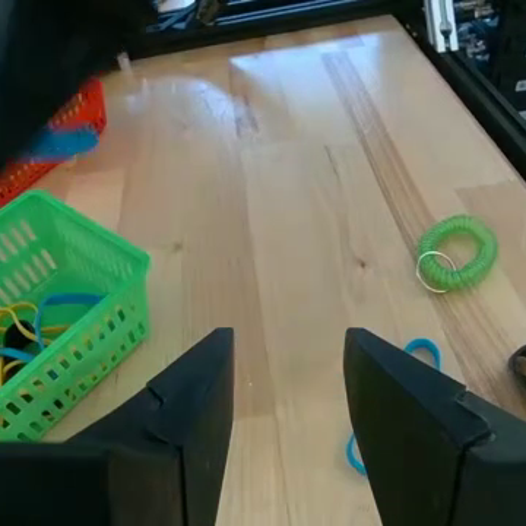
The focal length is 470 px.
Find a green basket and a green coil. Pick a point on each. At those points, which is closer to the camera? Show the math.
Green basket: pixel (40, 253), depth ≈ 30.1 cm
Green coil: pixel (446, 278), depth ≈ 26.5 cm
Depths: 26.5 < 30.1
Answer: green coil
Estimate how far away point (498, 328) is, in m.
0.25
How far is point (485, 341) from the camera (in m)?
0.25
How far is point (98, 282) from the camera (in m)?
0.29
